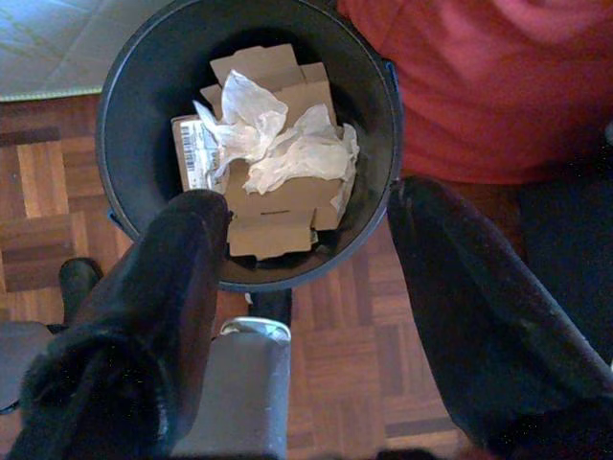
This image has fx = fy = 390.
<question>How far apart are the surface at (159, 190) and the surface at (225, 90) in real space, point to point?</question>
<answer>15.0 cm</answer>
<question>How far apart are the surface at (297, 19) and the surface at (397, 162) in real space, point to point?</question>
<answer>17.7 cm</answer>
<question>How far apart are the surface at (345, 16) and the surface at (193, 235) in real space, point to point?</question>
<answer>35.4 cm</answer>
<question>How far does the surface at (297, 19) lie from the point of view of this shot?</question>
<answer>38.6 cm</answer>
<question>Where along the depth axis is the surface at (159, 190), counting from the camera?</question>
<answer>47.0 cm</answer>
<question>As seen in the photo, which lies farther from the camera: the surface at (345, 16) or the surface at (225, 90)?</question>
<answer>the surface at (225, 90)</answer>
